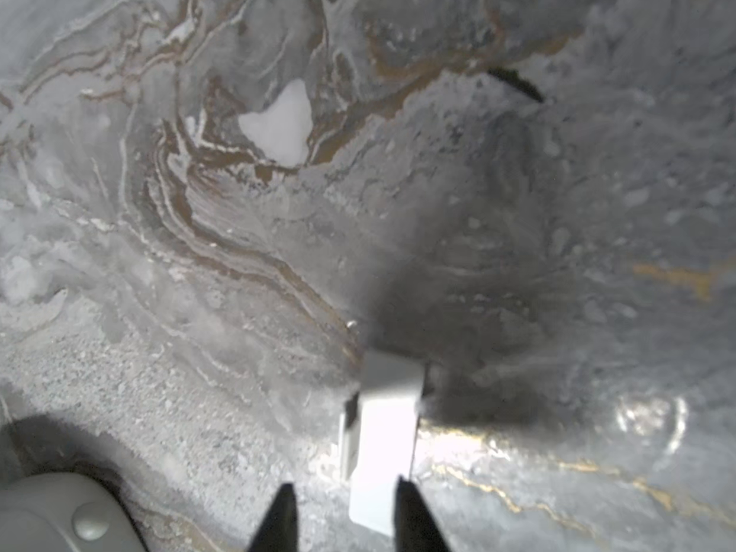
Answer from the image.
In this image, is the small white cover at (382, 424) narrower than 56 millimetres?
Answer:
Yes
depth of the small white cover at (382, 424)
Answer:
About 4.6 inches
